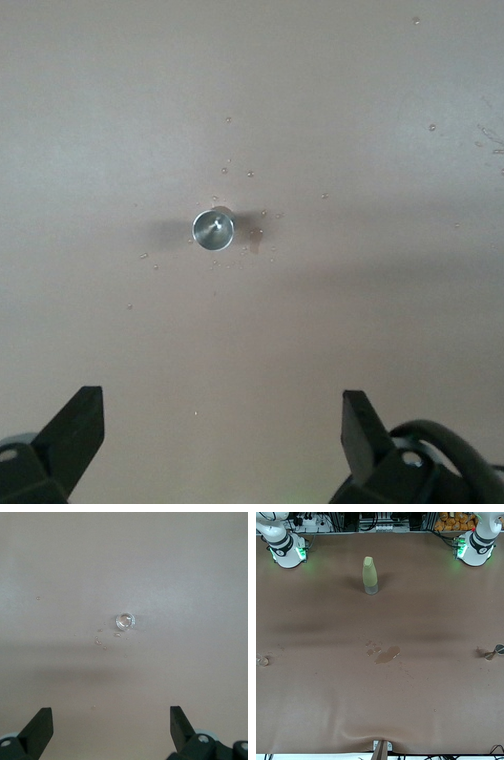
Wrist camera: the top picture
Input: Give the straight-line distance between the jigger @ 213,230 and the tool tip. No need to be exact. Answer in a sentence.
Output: The gap between the jaw tips and the jigger @ 213,230 is about 345 millimetres.
